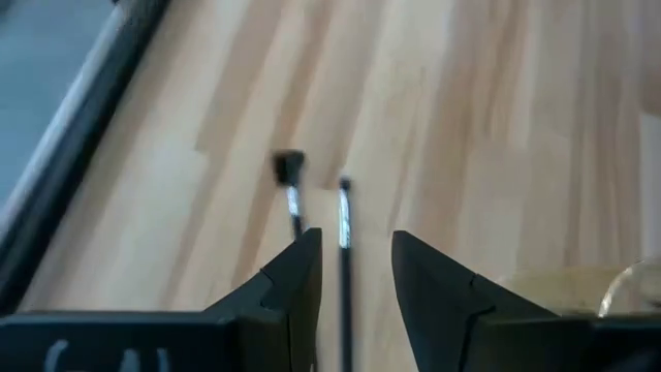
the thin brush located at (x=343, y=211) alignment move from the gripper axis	4 millimetres left and 36 millimetres down.
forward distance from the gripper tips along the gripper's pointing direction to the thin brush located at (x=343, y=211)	111 millimetres.
